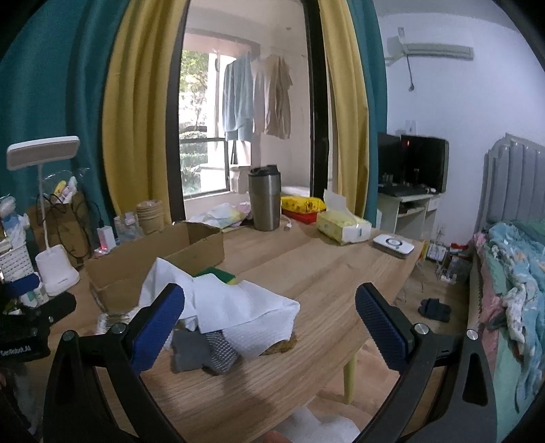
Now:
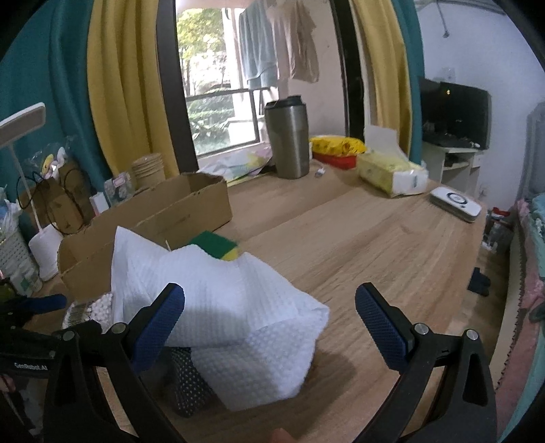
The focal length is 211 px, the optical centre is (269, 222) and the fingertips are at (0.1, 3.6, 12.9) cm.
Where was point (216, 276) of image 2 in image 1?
[231, 291]
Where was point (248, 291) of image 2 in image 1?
[251, 298]
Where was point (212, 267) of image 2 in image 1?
[228, 286]
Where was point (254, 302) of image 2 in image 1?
[256, 303]
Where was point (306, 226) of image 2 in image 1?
[280, 265]
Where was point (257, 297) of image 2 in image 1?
[258, 300]
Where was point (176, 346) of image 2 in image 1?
[211, 331]
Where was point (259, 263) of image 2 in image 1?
[255, 285]
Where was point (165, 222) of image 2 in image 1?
[184, 258]
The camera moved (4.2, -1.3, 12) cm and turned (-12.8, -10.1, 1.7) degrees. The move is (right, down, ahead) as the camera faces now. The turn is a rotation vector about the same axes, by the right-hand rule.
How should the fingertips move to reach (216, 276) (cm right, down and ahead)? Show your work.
In image 1: (231, 291)
Lens distortion: small
With the camera's turn undone = (231, 291) rotated by (12.8, 10.1, -1.7) degrees = (271, 241)
Parallax in x = 271 − 216 = 55 px
Pixels from centre = 271 − 269 = 2 px
Depth = (focal length × move right − pixels from centre × move ahead) ÷ parallax = (211 × 4.2 − 2 × 12) ÷ 55 = (886.2 − 24) ÷ 55 = 862.2 ÷ 55 = 15.7 cm
Right of the camera ≈ -4.2 cm
Down from the camera ≈ 4.2 cm
Offset = (right, down, depth) − fingertips = (-4.2, 4.2, 15.7) − (0.1, 3.6, 12.9) = (-4.3, 0.6, 2.8) cm
Would closing now pinch that exact spot? no
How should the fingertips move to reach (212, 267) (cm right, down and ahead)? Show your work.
In image 1: (228, 286)
Lens distortion: small
With the camera's turn undone = (228, 286) rotated by (12.8, 10.1, -1.7) degrees = (268, 237)
Parallax in x = 268 − 212 = 56 px
Pixels from centre = 268 − 269 = -1 px
Depth = (focal length × move right − pixels from centre × move ahead) ÷ parallax = (211 × 4.2 − (-1) × 12) ÷ 56 = (886.2 − (-12)) ÷ 56 = 898.2 ÷ 56 = 16.0 cm
Right of the camera ≈ -4.5 cm
Down from the camera ≈ 3.6 cm
Offset = (right, down, depth) − fingertips = (-4.5, 3.6, 16.0) − (0.1, 3.6, 12.9) = (-4.6, 0.0, 3.1) cm
Would closing now pinch that exact spot? no
